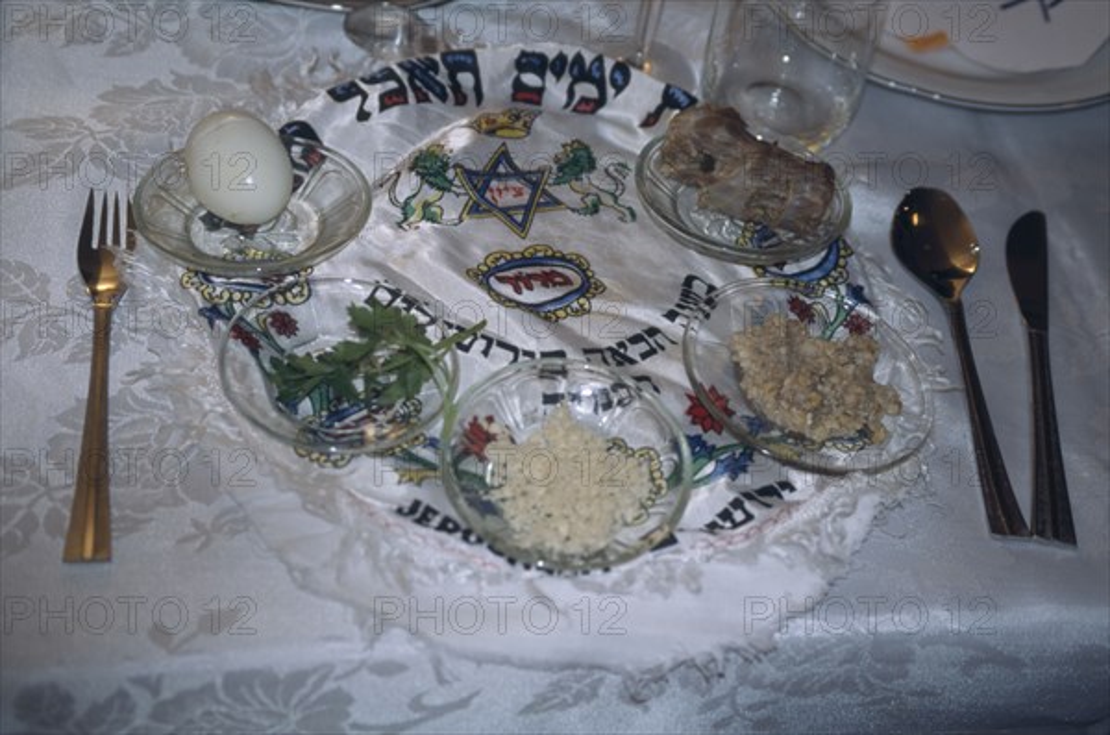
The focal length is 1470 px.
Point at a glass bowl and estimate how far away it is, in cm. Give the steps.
Position in the image: (803, 374)
Endpoints: (687, 324), (927, 434)
Span in the image = √((927 − 687)² + (434 − 324)²) = 264 px
Actual span ≈ 12.1 cm
Depth = focal length × actual span ÷ span in the image = 1470 × 12.1 ÷ 264 = 67.4 cm
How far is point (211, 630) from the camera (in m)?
0.57
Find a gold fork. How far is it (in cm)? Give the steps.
Position in the image: (95, 437)
Endpoints: (87, 560), (106, 197)
Span in the image = √((106 − 87)² + (560 − 197)²) = 363 px
Actual span ≈ 14.8 cm
Depth = focal length × actual span ÷ span in the image = 1470 × 14.8 ÷ 363 = 59.9 cm
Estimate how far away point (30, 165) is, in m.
0.70
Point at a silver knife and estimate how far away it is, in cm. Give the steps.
Position in the image: (1044, 404)
Endpoints: (1025, 215), (1059, 541)
Span in the image = √((1059 − 1025)² + (541 − 215)²) = 328 px
Actual span ≈ 15.8 cm
Depth = focal length × actual span ÷ span in the image = 1470 × 15.8 ÷ 328 = 70.8 cm
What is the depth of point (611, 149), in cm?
75.5
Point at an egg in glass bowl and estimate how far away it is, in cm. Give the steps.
Position in the image: (250, 200)
Endpoints: (134, 199), (370, 200)
Span in the image = √((370 − 134)² + (200 − 199)²) = 236 px
Actual span ≈ 11.1 cm
Depth = focal length × actual span ÷ span in the image = 1470 × 11.1 ÷ 236 = 69.1 cm
